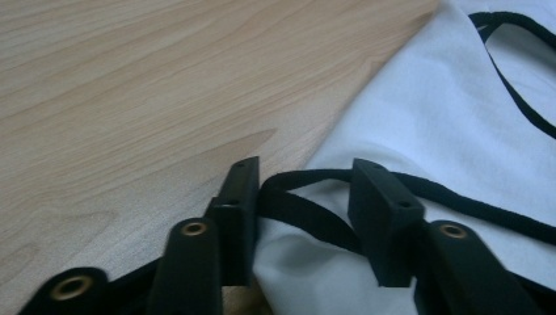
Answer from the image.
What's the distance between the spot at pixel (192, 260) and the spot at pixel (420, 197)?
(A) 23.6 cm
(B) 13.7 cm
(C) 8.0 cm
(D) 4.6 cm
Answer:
C
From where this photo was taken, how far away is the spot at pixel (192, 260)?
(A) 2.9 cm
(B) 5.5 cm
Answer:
B
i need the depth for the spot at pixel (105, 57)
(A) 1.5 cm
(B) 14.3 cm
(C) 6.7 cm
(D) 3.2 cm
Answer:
B
